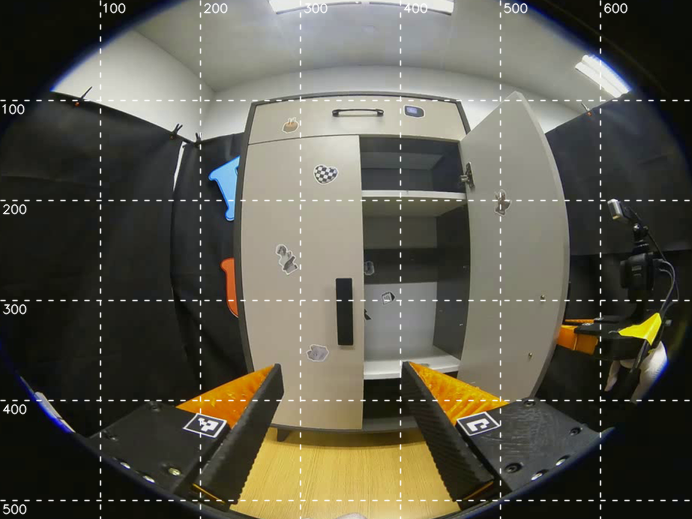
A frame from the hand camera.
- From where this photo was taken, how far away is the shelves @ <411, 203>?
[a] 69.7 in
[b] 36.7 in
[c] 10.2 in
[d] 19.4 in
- d
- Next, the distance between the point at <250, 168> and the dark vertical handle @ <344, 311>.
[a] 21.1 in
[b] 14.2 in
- b
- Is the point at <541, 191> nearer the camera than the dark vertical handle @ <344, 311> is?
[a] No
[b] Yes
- b
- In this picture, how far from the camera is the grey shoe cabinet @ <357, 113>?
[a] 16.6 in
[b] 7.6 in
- a
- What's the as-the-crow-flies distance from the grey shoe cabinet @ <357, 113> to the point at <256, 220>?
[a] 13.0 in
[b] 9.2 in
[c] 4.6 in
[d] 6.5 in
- a
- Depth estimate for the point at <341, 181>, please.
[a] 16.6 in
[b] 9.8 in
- a
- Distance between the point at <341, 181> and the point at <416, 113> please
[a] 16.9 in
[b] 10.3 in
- b
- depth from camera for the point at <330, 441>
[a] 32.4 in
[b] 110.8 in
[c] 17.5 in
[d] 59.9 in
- c
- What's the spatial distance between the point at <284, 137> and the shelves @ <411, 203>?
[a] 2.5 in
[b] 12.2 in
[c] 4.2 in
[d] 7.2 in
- b
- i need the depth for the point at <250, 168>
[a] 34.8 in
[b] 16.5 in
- b
